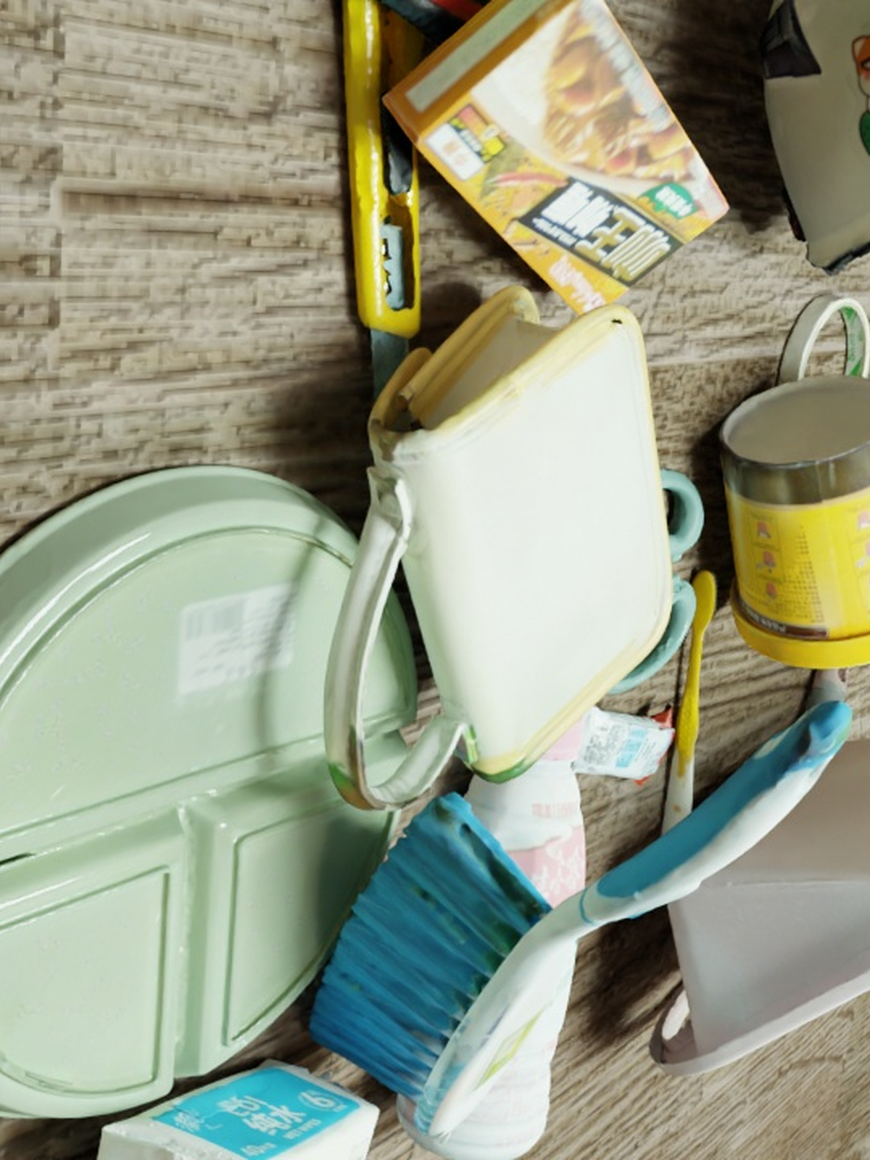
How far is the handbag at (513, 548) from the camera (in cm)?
54.4
